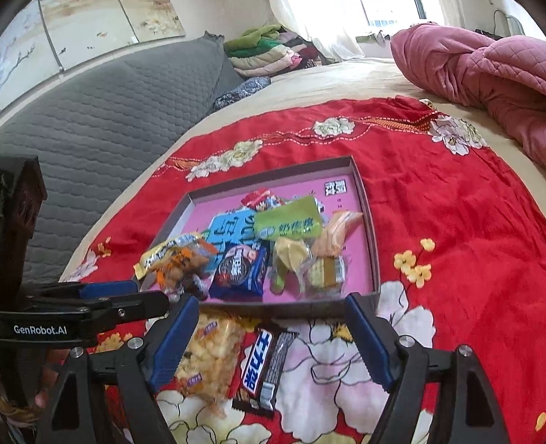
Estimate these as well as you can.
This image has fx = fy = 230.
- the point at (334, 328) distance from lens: 0.172 m
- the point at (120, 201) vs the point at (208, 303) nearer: the point at (208, 303)
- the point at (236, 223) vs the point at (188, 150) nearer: the point at (236, 223)
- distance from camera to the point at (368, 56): 1.885 m
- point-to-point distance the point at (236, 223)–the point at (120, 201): 0.547 m
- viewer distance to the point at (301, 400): 0.132 m
